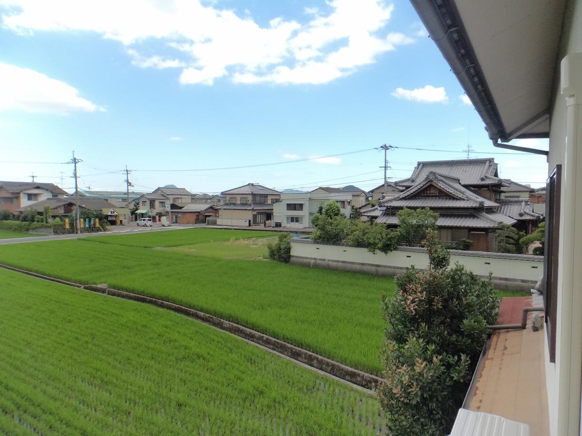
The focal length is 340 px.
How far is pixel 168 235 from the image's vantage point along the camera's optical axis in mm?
26344

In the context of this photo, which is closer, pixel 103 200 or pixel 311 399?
pixel 311 399

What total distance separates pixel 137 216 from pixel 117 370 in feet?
134

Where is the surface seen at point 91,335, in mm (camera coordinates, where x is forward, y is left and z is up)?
(6324, 3666, -2160)

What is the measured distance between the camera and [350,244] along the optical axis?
1255 cm

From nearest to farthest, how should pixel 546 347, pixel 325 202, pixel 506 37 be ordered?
pixel 506 37
pixel 546 347
pixel 325 202

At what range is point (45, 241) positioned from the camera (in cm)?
2072

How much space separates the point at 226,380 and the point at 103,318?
402 centimetres

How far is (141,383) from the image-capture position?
459 cm

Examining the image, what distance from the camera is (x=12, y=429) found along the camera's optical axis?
11.7 ft

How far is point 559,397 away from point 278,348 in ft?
18.2

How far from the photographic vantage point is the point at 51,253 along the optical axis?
1608 centimetres

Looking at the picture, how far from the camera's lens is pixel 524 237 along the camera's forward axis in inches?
450

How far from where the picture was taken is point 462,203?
13.5 metres

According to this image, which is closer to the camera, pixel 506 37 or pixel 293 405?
pixel 506 37

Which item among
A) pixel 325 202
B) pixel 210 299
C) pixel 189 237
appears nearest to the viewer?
pixel 210 299

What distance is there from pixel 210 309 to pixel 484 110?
266 inches

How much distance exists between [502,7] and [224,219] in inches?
1416

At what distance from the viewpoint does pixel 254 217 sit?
35531mm

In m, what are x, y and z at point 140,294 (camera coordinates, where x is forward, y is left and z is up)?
(9.41, 4.10, -2.10)

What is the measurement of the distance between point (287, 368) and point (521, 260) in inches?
300

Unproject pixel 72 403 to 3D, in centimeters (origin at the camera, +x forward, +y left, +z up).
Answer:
(408, 259, -220)

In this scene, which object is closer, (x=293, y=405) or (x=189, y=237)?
(x=293, y=405)
